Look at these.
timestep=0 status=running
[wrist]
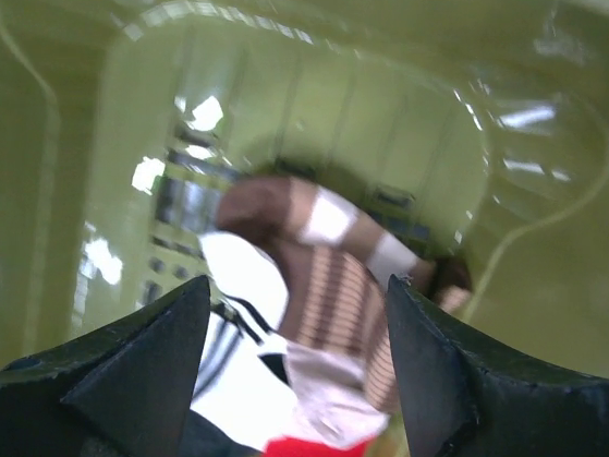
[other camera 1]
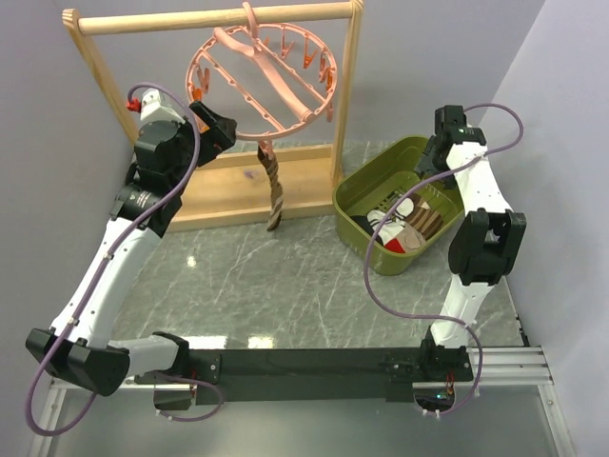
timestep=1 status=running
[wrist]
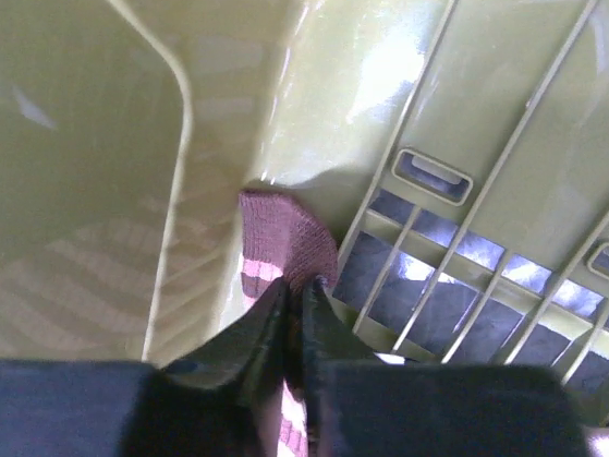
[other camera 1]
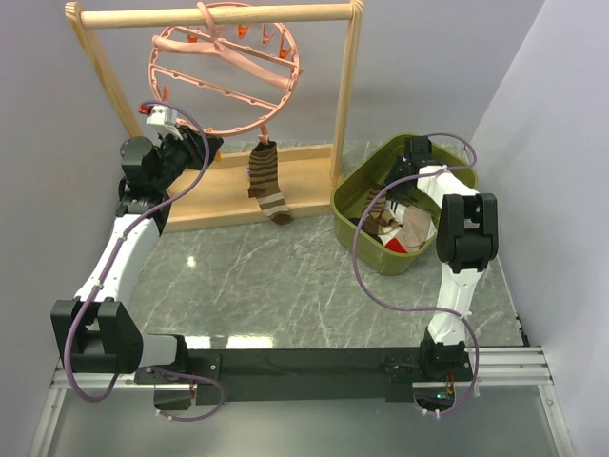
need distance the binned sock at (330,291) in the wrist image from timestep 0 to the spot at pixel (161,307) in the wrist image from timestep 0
They're about 15.8 cm apart.
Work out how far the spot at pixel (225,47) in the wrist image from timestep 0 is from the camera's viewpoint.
Approximately 24.6 cm.
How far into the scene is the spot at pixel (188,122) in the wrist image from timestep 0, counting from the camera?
About 26.0 cm.
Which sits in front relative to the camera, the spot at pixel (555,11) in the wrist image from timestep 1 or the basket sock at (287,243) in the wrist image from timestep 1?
Going with the spot at pixel (555,11) in the wrist image from timestep 1.
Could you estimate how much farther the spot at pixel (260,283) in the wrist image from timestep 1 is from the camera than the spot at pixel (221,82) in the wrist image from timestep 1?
Estimated 4.3 cm.
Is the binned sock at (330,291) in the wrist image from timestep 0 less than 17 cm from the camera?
No
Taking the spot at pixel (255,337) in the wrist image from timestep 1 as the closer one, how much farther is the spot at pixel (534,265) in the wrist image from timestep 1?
Estimated 3.9 cm.
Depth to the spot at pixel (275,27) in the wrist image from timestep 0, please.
It's about 24.1 cm away.
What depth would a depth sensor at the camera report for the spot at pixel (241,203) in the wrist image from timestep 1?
Roughly 16.4 cm from the viewpoint.
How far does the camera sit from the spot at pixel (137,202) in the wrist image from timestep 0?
The camera is 27.5 cm from the spot at pixel (137,202) in the wrist image from timestep 0.
